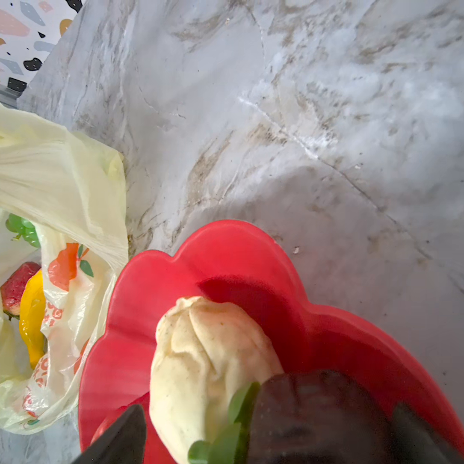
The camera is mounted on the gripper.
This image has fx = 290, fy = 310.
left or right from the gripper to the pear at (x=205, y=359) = left
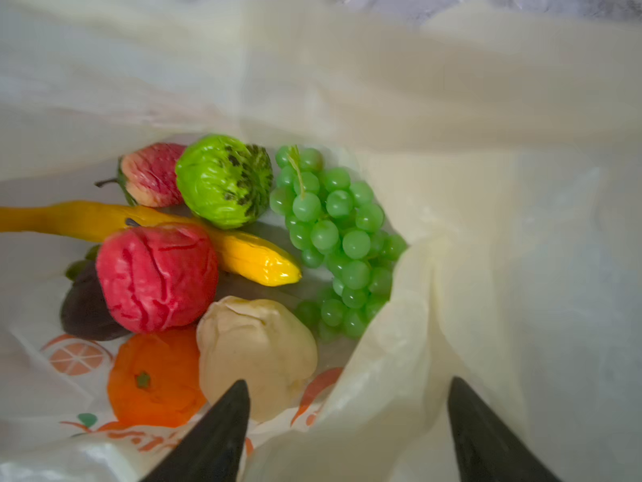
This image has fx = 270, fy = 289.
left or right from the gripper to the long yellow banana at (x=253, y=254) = left
